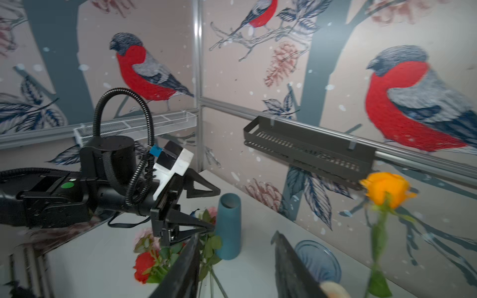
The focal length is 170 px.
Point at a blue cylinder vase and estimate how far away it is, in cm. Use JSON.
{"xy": [227, 225], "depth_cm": 52.3}
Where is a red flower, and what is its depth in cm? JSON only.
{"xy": [144, 260], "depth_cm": 51.3}
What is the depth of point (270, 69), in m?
0.674
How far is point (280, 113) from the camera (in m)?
0.697
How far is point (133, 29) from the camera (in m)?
0.629
